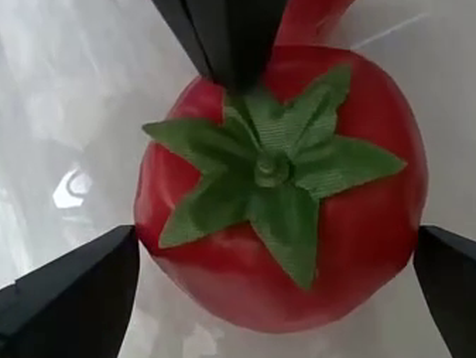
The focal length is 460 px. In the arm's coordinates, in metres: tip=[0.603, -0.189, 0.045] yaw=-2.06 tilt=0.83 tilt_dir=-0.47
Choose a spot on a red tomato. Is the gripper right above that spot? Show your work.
Red tomato: at (278, 183)
Going straight down, the gripper lands at: (283, 252)
Error right in the picture ≈ -0.002 m
Error up in the picture ≈ 0.004 m
Picture right, in the arm's axes = (cos(yaw), sin(yaw)) = (cos(-2.06), sin(-2.06)) = (-0.470, -0.883)
Picture up, in the arm's axes = (-sin(yaw), cos(yaw)) = (0.883, -0.470)
Move = error right × picture right + error up × picture up = -0.002 × (-0.470, -0.883) + 0.004 × (0.883, -0.470) = (0.004, 0.000) m
New position = tip + move = (0.603, -0.189) + (0.004, 0.000) = (0.607, -0.189) m
Length of the move = √(0.004² + 0.000²) = 0.004 m
Lined up (within 0.02 m)? 0.004 < 0.02, so yes
